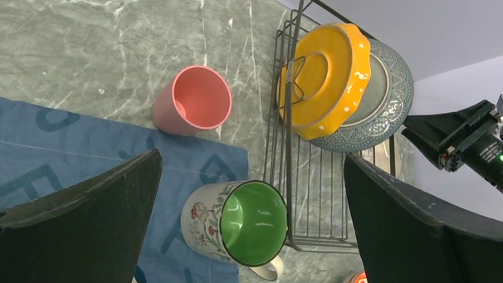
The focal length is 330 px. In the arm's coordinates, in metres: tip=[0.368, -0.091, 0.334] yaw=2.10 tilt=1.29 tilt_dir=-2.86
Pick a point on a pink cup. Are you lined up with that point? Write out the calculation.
Pink cup: pixel (194, 104)
Going straight down, the gripper lands at: (93, 198)
Offset right in the image ≈ 0.101 m
Offset up in the image ≈ 0.132 m
Image right, in the arm's axes = (cos(yaw), sin(yaw)) = (cos(2.10), sin(2.10)) = (-0.505, 0.863)
Image up, in the arm's axes = (-sin(yaw), cos(yaw)) = (-0.863, -0.505)
Move = offset right × image right + offset up × image up = 0.101 × (-0.505, 0.863) + 0.132 × (-0.863, -0.505) = (-0.165, 0.021) m
Target = tip + move = (0.368, -0.091) + (-0.165, 0.021) = (0.203, -0.070) m
Distance to move = √((-0.165)² + 0.021²) = 0.166 m
Lined up (within 0.02 m)? 0.166 ≥ 0.02, so no
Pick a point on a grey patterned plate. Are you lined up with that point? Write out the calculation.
Grey patterned plate: pixel (384, 108)
Going straight down, the gripper lands at: (93, 198)
Offset right in the image ≈ 0.322 m
Offset up in the image ≈ 0.134 m
Image right, in the arm's axes = (cos(yaw), sin(yaw)) = (cos(2.10), sin(2.10)) = (-0.505, 0.863)
Image up, in the arm's axes = (-sin(yaw), cos(yaw)) = (-0.863, -0.505)
Move = offset right × image right + offset up × image up = 0.322 × (-0.505, 0.863) + 0.134 × (-0.863, -0.505) = (-0.278, 0.210) m
Target = tip + move = (0.368, -0.091) + (-0.278, 0.210) = (0.090, 0.119) m
Distance to move = √((-0.278)² + 0.210²) = 0.348 m
Lined up (within 0.02 m)? 0.348 ≥ 0.02, so no
